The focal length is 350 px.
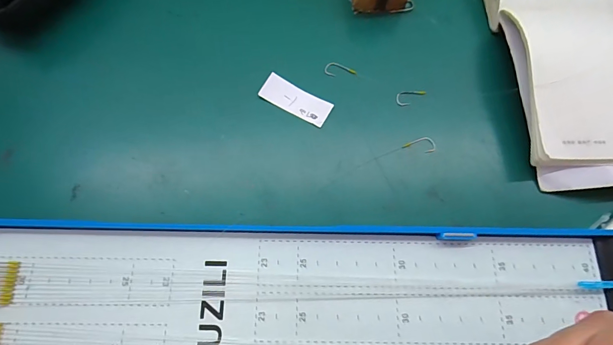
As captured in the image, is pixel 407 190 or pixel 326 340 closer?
pixel 326 340

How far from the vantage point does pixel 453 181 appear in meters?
0.210

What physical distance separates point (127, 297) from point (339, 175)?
12.9cm

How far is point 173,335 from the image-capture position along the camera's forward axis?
16.7cm

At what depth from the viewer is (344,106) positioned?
22.2 centimetres

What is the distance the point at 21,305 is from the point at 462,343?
8.46 inches

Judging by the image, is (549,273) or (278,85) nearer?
(549,273)

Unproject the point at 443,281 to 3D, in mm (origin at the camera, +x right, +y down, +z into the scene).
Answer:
(70, 56, 177)

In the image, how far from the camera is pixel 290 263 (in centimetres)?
17.8

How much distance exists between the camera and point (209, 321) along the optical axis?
169 mm

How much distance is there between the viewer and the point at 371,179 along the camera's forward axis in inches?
8.13

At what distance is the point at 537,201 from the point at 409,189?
78 mm

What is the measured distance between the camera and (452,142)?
0.218 meters

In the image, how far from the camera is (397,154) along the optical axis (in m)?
0.213

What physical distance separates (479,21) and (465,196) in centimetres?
13.8

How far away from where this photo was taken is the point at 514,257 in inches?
7.12

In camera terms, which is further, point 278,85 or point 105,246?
point 278,85

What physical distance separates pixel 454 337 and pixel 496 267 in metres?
0.042

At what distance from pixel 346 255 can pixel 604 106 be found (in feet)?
0.588

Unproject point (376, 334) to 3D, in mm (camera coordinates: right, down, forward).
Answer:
(34, 79, 169)

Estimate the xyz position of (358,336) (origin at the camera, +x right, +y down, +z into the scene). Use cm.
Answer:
(2.5, 8.0, 16.9)
